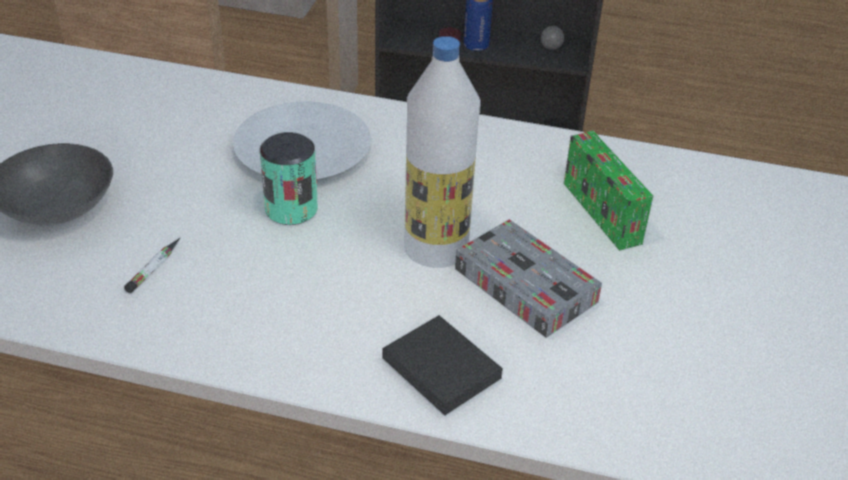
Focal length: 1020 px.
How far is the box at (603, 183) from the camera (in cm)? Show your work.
Real span ≈ 17.2 cm
Edges: (569, 142), (644, 233)
Span in pixels = √((644 − 569)² + (233 − 142)²) = 118 px
Depth = focal length × real span / span in pixels = 1020 × 17.2 / 118 = 148.7 cm
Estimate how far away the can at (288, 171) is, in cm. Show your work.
Real span ≈ 12.7 cm
Edges: (285, 132), (294, 224)
Span in pixels = √((294 − 285)² + (224 − 132)²) = 92 px
Depth = focal length × real span / span in pixels = 1020 × 12.7 / 92 = 140.8 cm
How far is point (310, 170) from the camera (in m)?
1.361
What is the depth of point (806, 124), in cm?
282.7
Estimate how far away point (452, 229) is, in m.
1.309
